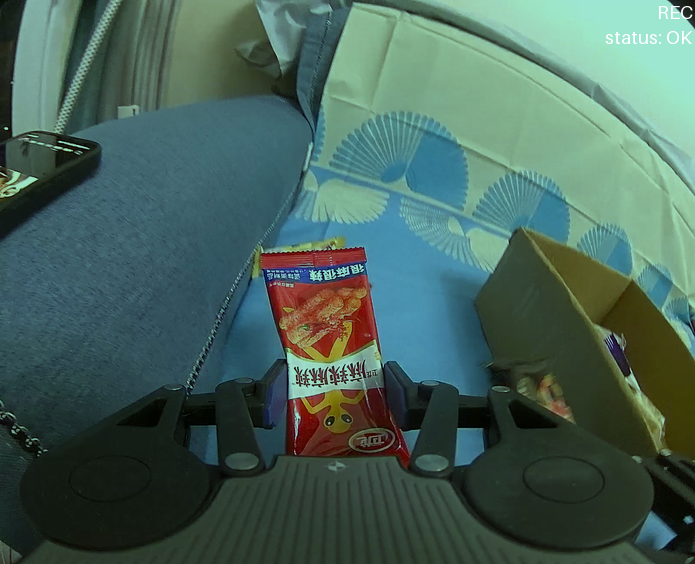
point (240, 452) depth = 62 millimeters
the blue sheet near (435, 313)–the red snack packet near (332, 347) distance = 267 millimeters
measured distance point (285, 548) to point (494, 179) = 698 millimeters
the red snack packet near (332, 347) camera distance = 158 millimeters
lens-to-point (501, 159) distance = 572 millimeters
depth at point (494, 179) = 590 millimeters
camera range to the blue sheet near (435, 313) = 395 millimeters
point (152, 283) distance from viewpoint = 139 millimeters
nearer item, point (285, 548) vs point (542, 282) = Point (285, 548)
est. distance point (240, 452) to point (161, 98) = 981 millimeters
